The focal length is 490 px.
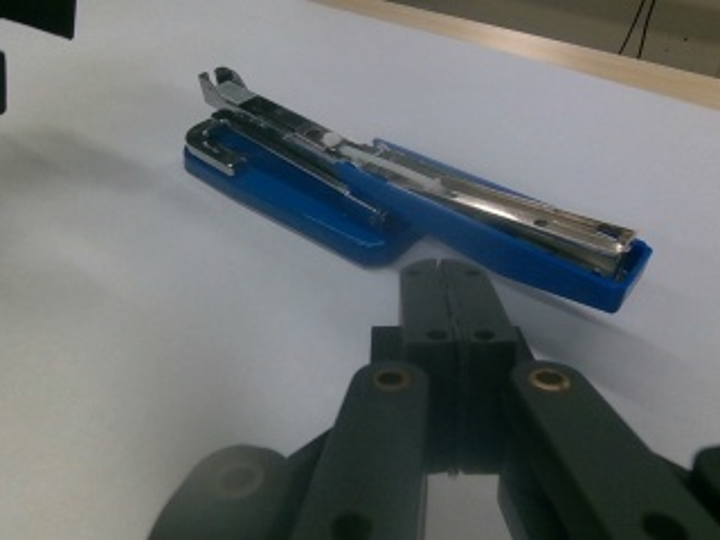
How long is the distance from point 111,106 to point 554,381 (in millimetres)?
323

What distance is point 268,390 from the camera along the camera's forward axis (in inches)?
6.22

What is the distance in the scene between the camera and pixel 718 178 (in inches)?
8.62

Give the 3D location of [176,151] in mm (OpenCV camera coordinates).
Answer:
(-97, -63, 266)

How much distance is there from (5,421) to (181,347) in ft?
0.177

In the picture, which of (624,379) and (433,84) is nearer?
(624,379)

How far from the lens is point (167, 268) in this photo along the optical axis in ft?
0.663

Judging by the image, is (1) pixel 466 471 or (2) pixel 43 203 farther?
(2) pixel 43 203

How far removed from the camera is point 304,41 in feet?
1.215

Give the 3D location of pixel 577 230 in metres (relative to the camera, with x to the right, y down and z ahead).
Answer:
(0.065, -0.012, 0.143)

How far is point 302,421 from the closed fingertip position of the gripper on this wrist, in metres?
0.064

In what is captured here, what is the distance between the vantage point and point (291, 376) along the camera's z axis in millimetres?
161

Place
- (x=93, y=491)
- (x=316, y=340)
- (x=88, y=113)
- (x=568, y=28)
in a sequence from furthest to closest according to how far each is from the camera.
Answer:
(x=568, y=28), (x=88, y=113), (x=316, y=340), (x=93, y=491)

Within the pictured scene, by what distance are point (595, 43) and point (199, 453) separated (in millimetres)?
1415

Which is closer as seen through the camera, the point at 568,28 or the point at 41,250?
the point at 41,250

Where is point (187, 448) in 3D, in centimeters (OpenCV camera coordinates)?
(-5.0, 5.2, 14.6)

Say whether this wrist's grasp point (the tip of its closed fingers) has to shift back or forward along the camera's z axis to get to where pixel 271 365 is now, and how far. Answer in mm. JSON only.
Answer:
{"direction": "forward", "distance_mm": 53}

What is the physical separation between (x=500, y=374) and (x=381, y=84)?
0.272m

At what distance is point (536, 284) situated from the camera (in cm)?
15.2

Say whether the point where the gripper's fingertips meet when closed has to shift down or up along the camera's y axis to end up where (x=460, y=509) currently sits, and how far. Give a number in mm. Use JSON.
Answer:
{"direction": "down", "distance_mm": 57}

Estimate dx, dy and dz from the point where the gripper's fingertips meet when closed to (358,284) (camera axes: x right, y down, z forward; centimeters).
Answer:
(-1.7, -0.1, 7.6)

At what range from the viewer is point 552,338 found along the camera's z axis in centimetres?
16.2

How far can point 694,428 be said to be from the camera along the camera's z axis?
13.6cm

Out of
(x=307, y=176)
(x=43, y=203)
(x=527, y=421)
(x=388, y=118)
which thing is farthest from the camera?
(x=388, y=118)

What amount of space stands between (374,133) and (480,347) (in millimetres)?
212

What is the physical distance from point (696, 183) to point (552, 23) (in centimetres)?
126.6

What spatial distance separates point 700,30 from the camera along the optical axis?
3.569 ft
